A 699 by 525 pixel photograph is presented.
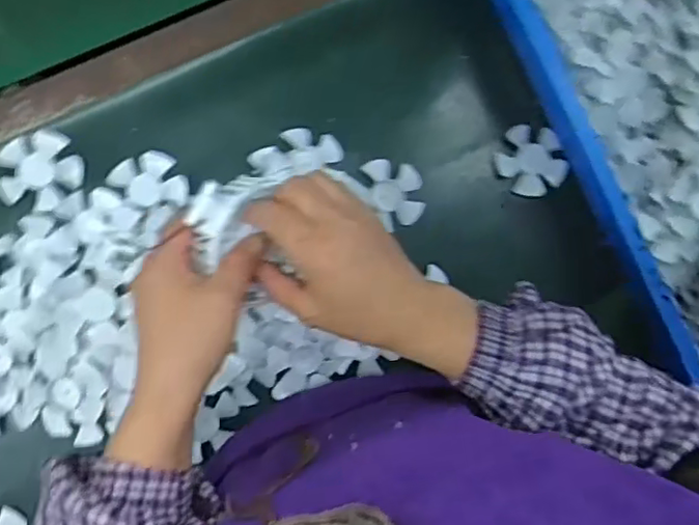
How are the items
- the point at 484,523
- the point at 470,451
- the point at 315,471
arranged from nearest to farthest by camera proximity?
the point at 484,523 < the point at 470,451 < the point at 315,471

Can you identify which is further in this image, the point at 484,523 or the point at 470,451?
the point at 470,451

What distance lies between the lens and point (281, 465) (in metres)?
0.416

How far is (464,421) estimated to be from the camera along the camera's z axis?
1.318 feet

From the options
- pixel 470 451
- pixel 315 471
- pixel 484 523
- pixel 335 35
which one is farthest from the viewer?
pixel 335 35

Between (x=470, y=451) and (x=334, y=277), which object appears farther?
(x=334, y=277)

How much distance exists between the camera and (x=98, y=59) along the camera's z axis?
66.3 cm

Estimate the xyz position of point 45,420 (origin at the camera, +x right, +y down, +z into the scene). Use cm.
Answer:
(-29.3, 15.2, 63.8)

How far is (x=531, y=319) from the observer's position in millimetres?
431

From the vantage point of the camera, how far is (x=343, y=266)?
41.1 centimetres

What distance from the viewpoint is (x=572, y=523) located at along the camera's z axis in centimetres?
28.7

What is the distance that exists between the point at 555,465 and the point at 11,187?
548 mm

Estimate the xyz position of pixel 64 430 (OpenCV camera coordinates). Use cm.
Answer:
(-27.0, 15.9, 62.9)

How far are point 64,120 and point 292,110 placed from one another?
8.65 inches

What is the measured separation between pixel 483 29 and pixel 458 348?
396 mm

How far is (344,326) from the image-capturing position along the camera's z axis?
41.5 cm

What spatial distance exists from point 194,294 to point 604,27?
50.0 centimetres

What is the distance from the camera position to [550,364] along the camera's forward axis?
0.407 m

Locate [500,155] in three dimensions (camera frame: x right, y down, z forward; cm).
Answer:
(16.2, -11.5, 71.1)

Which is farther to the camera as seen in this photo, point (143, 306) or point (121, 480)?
point (143, 306)

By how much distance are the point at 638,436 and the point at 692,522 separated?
11.8 centimetres

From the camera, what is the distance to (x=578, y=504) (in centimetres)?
30.0

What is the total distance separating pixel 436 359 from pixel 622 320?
1.256 ft
